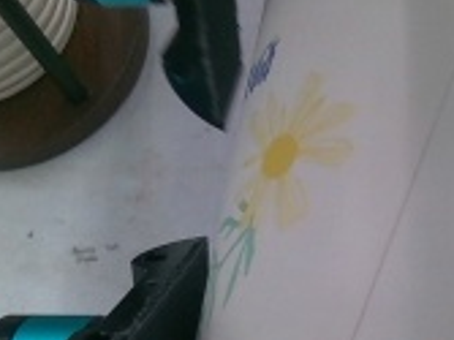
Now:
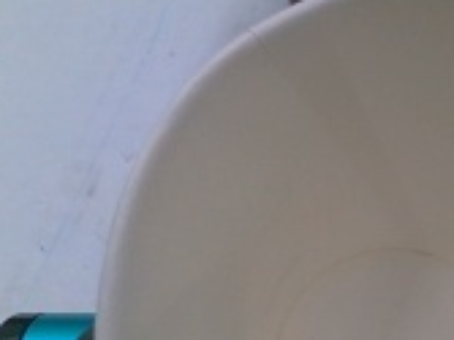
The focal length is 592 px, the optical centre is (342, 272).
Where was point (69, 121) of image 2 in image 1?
out of view
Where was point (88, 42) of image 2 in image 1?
out of view
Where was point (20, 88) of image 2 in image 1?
out of view
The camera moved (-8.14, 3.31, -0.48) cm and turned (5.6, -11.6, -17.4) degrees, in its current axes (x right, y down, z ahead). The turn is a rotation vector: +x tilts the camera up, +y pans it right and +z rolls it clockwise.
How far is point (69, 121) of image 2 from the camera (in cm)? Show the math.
Match in image 1: out of view, so can't triangulate
Depth: about 24.8 cm
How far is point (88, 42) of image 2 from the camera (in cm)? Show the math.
Match in image 1: out of view, so can't triangulate
Depth: about 26.3 cm
